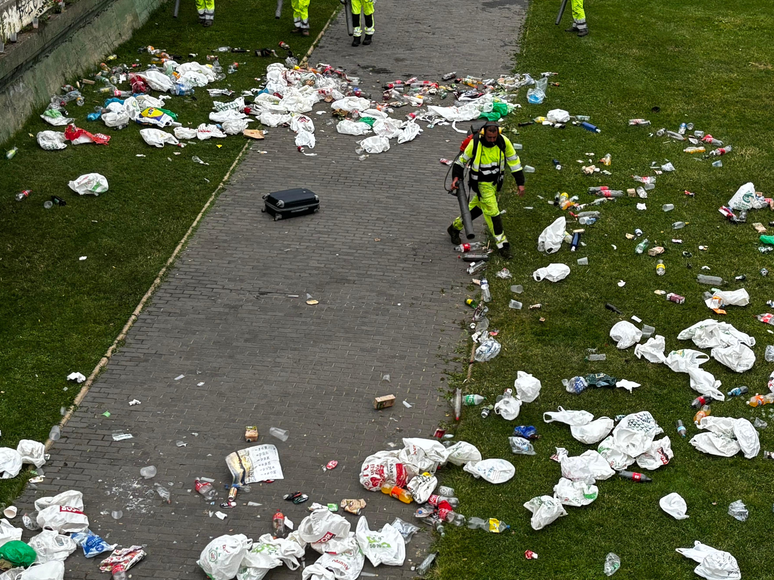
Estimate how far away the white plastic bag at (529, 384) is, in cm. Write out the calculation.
Endpoints: (524, 371), (524, 402)
Physical span ≈ 31.9 cm
Apparent span = 402 - 371 = 31 px
Focal length ≈ 1060 px
Distance from the camera = focal length × physical span / apparent span = 1060 × 31.9 / 31 = 1090.8 cm
